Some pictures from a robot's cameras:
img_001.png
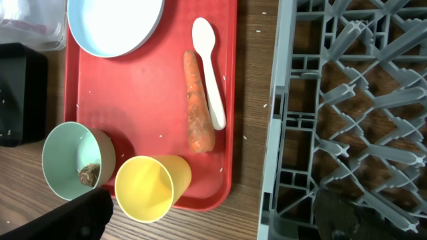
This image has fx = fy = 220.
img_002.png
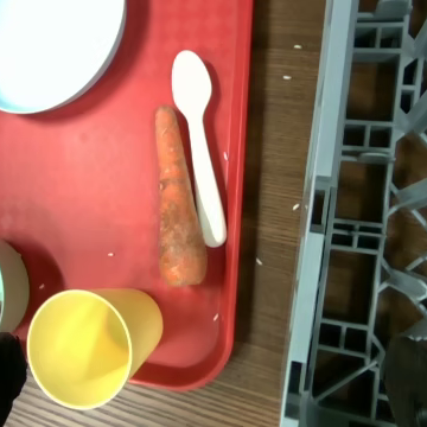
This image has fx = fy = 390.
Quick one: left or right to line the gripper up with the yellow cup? left
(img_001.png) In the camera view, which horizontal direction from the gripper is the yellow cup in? left
